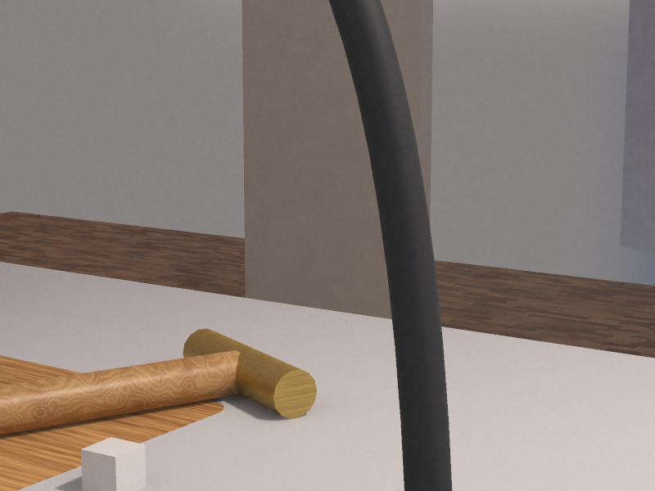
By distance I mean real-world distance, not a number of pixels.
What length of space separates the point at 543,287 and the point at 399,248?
15.598 feet

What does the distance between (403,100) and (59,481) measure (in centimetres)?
32.3

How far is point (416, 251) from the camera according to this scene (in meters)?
0.35

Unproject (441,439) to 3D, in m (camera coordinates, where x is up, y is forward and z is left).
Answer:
(-0.053, 0.356, -0.031)

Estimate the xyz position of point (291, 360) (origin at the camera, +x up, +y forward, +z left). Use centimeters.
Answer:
(-7.2, 81.0, 2.3)

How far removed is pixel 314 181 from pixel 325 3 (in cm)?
44.2

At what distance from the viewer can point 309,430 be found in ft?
2.21

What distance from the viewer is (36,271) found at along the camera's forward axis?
109.8 cm

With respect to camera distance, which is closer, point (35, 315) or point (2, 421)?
point (2, 421)

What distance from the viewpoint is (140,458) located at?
585mm

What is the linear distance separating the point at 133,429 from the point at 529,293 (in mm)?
4340

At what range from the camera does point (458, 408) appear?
0.71 meters

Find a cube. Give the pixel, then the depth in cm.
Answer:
(113, 466), 57.2 cm

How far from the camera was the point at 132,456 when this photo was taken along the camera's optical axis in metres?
0.58

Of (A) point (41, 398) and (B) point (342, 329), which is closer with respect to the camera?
(A) point (41, 398)

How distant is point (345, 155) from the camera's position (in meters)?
3.20

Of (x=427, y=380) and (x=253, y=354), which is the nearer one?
(x=427, y=380)

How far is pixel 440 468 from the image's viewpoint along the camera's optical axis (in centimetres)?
35.6
